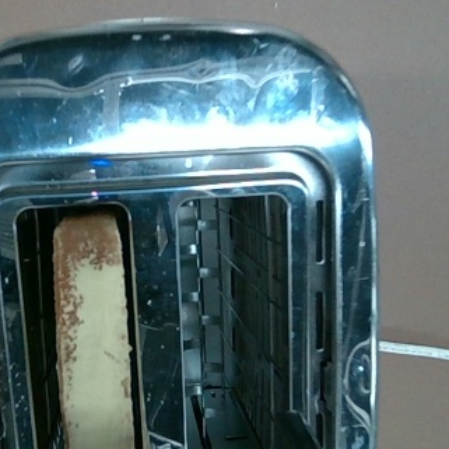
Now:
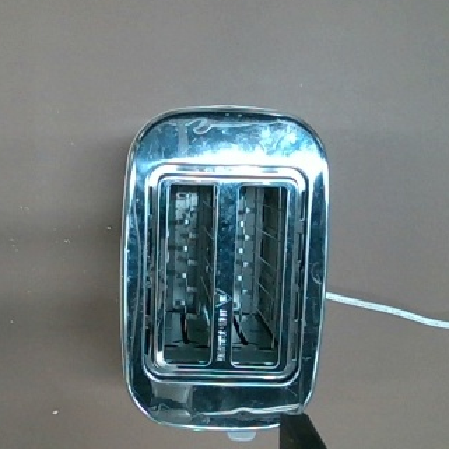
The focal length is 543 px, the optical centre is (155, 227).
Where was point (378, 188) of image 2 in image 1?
[409, 165]
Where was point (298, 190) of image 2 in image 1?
[310, 201]
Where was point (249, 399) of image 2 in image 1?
out of view
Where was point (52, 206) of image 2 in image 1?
out of view
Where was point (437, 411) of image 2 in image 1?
out of view
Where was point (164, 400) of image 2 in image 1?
out of view
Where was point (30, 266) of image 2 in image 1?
out of view
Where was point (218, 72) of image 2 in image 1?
out of view
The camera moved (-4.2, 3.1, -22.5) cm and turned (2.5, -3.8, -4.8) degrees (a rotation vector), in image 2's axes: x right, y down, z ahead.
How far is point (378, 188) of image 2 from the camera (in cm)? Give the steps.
Match in image 1: (409, 165)
Lens distortion: small
Corrected for the turn = (409, 165) rotated by (-2.5, 3.8, 4.8) degrees = (457, 211)
Disparity in x = 457 - 378 = 79 px
Pixels from centre = 457 - 155 = 302 px
Depth = (focal length * move right - pixels from centre * move ahead) / disparity = (543 * (-4.2) - 302 * (-22.5)) / 79 = (-2280.6 - (-6795)) / 79 = 4514.4 / 79 = 57.1 cm
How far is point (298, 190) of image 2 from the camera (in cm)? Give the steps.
Match in image 1: (310, 201)
Lens distortion: small
Corrected for the turn = (310, 201) rotated by (-2.5, 3.8, 4.8) degrees = (350, 239)
Disparity in x = 350 - 298 = 52 px
Pixels from centre = 350 - 155 = 195 px
Depth = (focal length * move right - pixels from centre * move ahead) / disparity = (543 * (-4.2) - 195 * (-22.5)) / 52 = (-2280.6 - (-4387.5)) / 52 = 2106.9 / 52 = 40.5 cm
